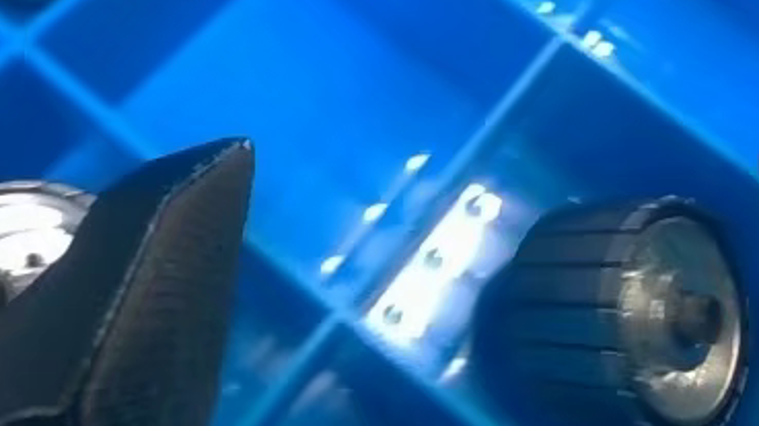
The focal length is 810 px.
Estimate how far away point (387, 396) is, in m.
0.11
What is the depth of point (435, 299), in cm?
12.8
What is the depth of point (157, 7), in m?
0.13
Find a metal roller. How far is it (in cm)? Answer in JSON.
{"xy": [626, 315], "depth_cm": 10.4}
